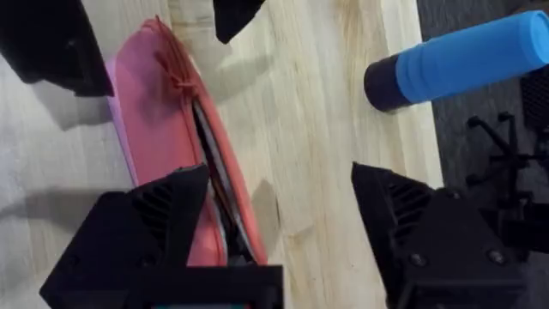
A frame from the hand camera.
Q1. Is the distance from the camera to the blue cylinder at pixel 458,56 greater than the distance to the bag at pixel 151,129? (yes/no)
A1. Yes.

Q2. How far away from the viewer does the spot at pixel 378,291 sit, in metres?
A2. 0.434 metres.

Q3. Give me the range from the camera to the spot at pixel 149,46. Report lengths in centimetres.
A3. 23.7 centimetres.

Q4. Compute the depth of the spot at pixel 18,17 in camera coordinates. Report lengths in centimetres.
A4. 16.6 centimetres.

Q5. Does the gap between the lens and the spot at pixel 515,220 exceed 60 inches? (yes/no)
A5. No.

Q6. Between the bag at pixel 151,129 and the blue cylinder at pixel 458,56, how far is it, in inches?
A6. 12.5 inches.

